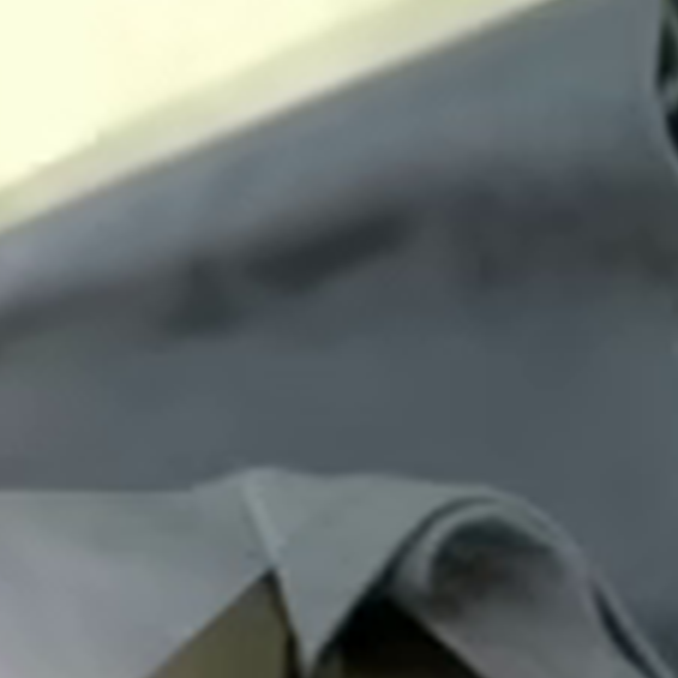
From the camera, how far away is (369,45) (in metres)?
0.246

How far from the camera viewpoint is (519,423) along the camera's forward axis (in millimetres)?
237

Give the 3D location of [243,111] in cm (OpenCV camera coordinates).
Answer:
(-1.9, -4.5, 27.2)

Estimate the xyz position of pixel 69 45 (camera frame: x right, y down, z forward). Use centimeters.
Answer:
(-6.0, -6.6, 30.5)

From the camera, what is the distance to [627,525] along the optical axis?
0.741ft

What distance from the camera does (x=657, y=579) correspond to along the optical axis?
22.4 cm

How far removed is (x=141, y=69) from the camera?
290 mm

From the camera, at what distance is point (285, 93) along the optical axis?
0.862ft

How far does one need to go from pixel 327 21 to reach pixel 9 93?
107 mm

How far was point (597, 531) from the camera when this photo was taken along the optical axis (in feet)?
0.756

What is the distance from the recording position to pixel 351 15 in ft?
0.808

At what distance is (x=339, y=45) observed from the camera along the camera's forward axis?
250 millimetres

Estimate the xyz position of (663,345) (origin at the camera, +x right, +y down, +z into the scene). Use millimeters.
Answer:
(51, 1, 217)
